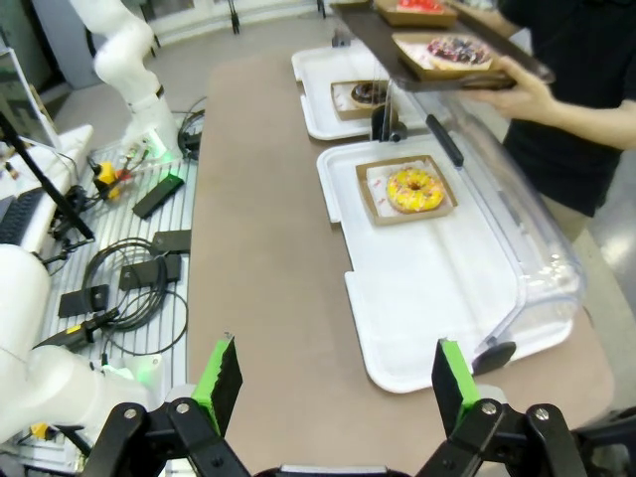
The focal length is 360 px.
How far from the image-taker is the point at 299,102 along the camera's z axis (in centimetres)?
82.9

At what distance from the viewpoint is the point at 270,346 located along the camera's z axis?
47.9 cm

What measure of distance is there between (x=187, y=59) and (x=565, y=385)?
4.048 metres

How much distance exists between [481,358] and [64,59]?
186.22 inches

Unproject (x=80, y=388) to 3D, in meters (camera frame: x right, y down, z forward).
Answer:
(-0.327, 0.193, 0.393)

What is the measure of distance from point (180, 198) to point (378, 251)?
58.5 cm

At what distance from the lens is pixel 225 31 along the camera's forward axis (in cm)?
373.0

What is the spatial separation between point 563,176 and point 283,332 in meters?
0.617

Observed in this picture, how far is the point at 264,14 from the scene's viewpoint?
377.1cm

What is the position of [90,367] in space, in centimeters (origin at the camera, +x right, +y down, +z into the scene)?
(-35.2, 18.4, 45.7)

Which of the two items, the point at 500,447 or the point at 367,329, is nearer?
the point at 500,447

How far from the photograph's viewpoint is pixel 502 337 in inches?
14.16

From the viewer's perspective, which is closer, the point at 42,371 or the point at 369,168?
the point at 42,371

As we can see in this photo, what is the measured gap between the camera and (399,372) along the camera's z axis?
43.0 centimetres

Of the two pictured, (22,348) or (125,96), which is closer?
(22,348)

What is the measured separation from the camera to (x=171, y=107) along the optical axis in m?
2.671

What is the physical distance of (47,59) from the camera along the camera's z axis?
3035mm

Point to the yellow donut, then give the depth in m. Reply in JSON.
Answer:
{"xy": [414, 190], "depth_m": 0.585}
